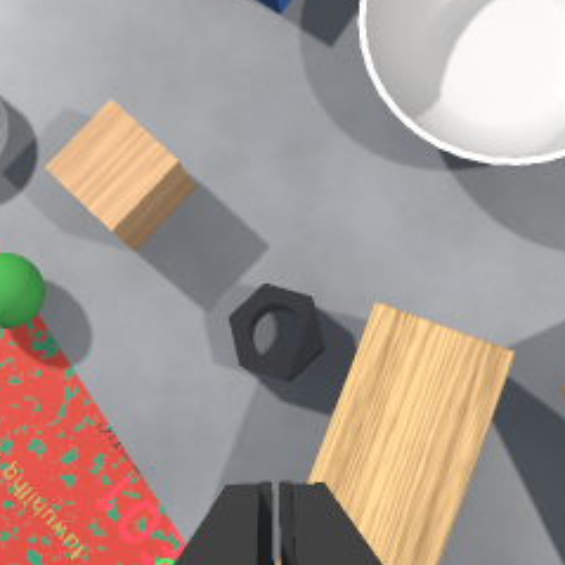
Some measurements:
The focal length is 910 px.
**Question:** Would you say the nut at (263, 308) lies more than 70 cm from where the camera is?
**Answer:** No.

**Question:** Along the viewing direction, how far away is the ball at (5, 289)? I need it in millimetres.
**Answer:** Around 404 mm.

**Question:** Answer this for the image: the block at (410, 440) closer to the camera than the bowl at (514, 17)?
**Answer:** Yes.

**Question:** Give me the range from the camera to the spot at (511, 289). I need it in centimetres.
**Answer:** Around 41.9 cm.

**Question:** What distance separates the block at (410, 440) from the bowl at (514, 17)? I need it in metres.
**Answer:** Around 0.211 m.

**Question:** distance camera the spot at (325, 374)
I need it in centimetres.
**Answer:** Around 41.9 cm.

